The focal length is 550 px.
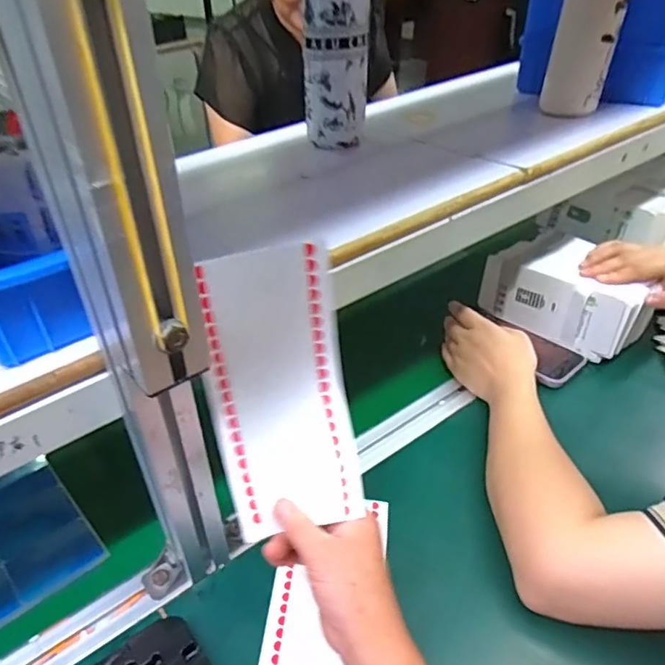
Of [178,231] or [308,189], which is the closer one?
[178,231]

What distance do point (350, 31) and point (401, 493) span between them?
462 millimetres

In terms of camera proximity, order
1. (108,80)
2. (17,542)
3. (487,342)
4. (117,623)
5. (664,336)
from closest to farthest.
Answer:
1. (108,80)
2. (117,623)
3. (17,542)
4. (487,342)
5. (664,336)

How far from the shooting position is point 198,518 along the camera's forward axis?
1.346 feet

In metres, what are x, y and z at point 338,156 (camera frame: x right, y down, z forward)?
(0.003, -0.191, 0.639)

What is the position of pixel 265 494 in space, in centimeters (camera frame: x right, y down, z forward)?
(-5.1, 12.2, 39.6)

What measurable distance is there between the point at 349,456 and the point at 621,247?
0.482m

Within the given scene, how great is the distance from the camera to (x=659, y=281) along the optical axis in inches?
26.99

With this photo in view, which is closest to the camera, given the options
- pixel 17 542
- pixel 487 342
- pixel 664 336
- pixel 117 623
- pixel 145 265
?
pixel 145 265

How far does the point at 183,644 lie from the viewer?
38.1 cm

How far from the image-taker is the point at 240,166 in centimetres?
60.8

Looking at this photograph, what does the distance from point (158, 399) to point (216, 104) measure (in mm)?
901

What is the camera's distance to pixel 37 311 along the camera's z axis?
1.068ft

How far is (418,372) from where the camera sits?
69.2 centimetres

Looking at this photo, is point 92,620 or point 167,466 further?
point 92,620

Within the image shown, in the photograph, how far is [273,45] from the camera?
1133mm

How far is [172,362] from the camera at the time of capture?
28.5 centimetres

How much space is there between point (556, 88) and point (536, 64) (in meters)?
0.108

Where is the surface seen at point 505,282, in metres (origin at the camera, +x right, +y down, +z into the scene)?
(0.216, -0.059, 0.738)

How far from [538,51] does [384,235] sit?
1.478 feet

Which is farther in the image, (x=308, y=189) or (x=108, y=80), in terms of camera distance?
(x=308, y=189)

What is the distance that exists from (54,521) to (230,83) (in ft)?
2.858

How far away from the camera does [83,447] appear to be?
640mm
